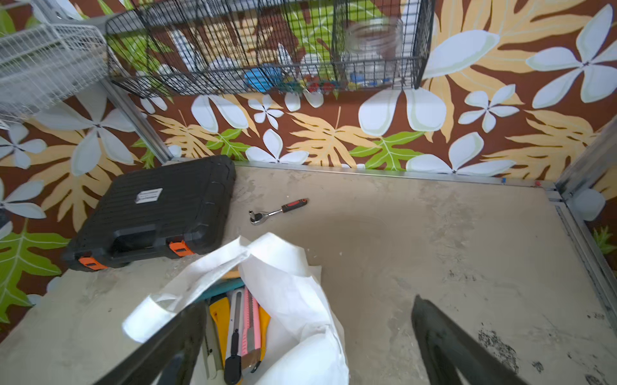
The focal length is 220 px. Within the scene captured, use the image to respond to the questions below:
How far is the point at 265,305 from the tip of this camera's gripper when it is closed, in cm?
31.2

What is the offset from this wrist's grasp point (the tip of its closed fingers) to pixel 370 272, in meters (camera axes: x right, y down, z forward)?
(0.124, 0.099, 0.333)

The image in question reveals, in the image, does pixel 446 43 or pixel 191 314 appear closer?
pixel 191 314

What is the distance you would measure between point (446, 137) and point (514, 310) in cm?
33.4

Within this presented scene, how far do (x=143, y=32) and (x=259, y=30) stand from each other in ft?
0.993

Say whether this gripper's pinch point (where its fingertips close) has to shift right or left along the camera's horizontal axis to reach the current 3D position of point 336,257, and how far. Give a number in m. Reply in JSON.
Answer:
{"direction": "right", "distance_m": 0.062}

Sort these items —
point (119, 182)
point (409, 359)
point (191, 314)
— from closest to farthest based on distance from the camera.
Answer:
point (191, 314) → point (409, 359) → point (119, 182)

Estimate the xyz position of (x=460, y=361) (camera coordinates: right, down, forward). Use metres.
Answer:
(0.047, 0.048, 0.066)

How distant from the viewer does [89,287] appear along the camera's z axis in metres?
0.519

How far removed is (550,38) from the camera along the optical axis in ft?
1.121

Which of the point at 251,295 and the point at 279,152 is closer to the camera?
the point at 251,295

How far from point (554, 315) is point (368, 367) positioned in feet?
0.990

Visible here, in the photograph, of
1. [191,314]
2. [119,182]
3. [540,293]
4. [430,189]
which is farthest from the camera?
[119,182]

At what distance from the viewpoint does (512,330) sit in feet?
1.104

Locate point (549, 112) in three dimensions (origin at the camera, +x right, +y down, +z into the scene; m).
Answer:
(0.463, -0.142, 0.412)

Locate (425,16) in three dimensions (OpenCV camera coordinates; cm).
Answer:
(17.9, -24.7, 32.6)

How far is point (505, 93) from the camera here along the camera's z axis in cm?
41.0

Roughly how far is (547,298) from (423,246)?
0.623 ft

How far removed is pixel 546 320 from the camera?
337mm

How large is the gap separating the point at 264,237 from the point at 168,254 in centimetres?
41.5

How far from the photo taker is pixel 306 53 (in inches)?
17.79

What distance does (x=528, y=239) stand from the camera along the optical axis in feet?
1.364

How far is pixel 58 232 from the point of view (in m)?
0.583

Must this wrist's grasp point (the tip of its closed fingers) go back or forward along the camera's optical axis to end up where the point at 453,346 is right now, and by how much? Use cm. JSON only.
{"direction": "back", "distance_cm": 2.6}

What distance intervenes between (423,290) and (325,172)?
0.358m

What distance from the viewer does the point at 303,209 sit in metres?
0.555

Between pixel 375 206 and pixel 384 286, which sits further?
pixel 375 206
